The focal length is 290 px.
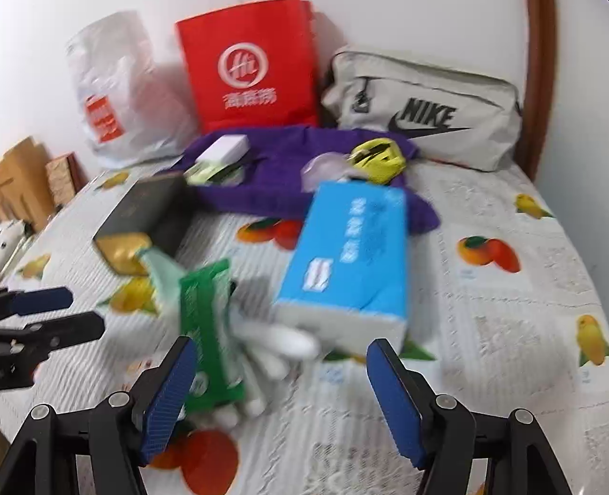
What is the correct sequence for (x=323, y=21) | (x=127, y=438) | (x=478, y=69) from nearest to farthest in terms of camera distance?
(x=127, y=438) < (x=478, y=69) < (x=323, y=21)

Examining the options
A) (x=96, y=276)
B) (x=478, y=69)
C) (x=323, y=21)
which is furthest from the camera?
(x=323, y=21)

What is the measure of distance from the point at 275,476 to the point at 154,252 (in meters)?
0.21

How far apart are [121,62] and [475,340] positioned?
2.090 ft

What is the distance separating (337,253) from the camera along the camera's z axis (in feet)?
0.69

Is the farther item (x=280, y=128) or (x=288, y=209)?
(x=280, y=128)

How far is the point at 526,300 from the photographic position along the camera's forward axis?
23.1cm

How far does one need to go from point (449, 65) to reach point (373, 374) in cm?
50.6

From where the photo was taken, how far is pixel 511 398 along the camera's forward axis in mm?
163

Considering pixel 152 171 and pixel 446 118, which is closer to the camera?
pixel 446 118

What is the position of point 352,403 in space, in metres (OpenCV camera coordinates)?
(0.035, 0.109, 0.182)

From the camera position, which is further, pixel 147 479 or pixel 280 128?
pixel 280 128

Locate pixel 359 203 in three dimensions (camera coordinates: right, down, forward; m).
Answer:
(0.049, -0.039, 0.254)

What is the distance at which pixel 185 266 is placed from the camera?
0.975 feet

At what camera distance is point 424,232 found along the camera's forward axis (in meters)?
0.31

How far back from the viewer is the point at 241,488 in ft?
0.45

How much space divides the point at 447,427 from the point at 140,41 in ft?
2.04

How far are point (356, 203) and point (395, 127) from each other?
0.26 metres

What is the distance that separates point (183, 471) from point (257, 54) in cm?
55.9

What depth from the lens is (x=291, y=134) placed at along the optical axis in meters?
0.47

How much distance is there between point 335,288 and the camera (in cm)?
18.9

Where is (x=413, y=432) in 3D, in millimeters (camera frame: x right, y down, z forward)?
(32, 51, 66)

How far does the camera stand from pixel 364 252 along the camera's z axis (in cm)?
20.9
